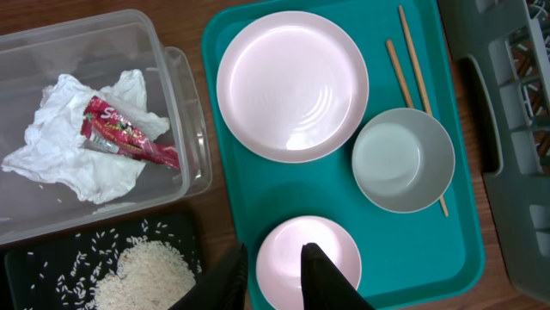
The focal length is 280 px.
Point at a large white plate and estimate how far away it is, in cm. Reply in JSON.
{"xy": [293, 76], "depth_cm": 36.1}
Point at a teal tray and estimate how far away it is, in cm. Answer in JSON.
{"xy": [421, 248], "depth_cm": 36.5}
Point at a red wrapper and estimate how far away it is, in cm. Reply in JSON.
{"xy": [115, 137], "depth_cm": 30.8}
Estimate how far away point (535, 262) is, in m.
0.325
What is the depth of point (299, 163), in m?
0.363
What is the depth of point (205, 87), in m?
0.361
